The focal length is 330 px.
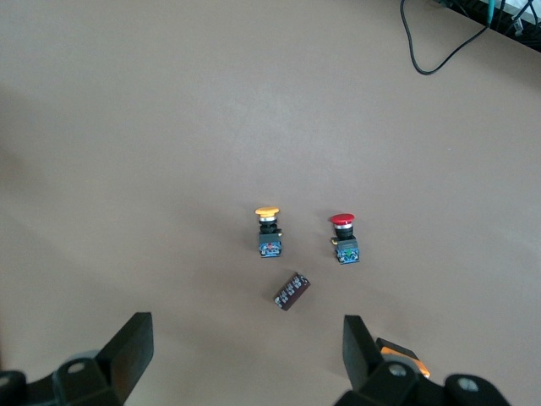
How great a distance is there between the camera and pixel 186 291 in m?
0.570

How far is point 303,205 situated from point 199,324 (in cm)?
27.9

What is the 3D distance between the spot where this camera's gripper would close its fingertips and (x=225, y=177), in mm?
405

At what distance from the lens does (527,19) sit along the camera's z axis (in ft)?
1.722

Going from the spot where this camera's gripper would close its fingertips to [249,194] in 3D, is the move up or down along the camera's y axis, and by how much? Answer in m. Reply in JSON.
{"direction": "up", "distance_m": 0.075}

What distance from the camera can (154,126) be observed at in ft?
1.783

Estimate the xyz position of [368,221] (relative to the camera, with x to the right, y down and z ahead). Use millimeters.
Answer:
(160, 28, 549)

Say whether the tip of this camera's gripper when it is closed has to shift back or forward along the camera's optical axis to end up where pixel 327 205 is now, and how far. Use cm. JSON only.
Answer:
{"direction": "forward", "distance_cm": 38.5}

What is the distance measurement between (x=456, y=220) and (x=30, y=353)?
31.02 inches

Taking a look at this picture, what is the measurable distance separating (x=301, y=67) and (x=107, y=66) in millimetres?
319

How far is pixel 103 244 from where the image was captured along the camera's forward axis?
56.6 centimetres

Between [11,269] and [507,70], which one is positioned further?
[11,269]

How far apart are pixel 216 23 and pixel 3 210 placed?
48.6 cm

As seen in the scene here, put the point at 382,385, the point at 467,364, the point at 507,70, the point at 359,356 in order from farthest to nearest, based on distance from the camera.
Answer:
the point at 467,364, the point at 507,70, the point at 359,356, the point at 382,385

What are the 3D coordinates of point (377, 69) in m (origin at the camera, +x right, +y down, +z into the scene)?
(0.169, -0.217, 0.525)

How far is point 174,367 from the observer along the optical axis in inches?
22.99

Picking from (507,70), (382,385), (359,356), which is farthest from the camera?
(507,70)

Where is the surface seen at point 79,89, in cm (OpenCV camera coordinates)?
(-32.1, -19.2, 54.0)

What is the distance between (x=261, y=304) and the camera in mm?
569

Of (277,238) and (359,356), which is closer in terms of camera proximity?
(359,356)

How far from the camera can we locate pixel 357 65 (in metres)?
0.525

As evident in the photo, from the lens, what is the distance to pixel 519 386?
570 mm

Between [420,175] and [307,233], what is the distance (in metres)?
0.211

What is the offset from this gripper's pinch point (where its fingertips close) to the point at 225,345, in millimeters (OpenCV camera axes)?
(-73, 191, 414)

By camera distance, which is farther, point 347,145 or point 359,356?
point 347,145

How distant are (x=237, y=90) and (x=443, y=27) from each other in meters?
0.344

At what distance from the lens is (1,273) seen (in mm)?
575
